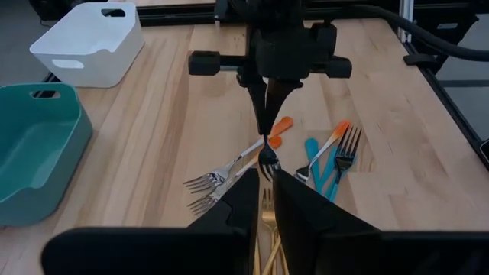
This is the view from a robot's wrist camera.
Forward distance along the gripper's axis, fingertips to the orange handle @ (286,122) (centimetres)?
29.9 centimetres
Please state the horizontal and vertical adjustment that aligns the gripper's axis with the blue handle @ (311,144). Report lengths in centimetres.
right by 8.9 centimetres; down by 8.1 centimetres
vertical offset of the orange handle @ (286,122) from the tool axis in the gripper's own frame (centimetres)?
down by 5.7 centimetres
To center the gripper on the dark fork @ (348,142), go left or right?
right
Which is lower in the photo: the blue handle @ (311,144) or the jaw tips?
the jaw tips
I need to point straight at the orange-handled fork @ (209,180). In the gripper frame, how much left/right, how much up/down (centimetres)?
left by 6.3 centimetres; down by 11.9 centimetres
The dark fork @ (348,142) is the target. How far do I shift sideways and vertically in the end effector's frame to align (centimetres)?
right by 14.7 centimetres; down by 7.8 centimetres
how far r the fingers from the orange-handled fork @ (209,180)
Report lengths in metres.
0.253 metres
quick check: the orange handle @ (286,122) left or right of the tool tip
right
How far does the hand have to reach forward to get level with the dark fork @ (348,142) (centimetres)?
26.1 centimetres
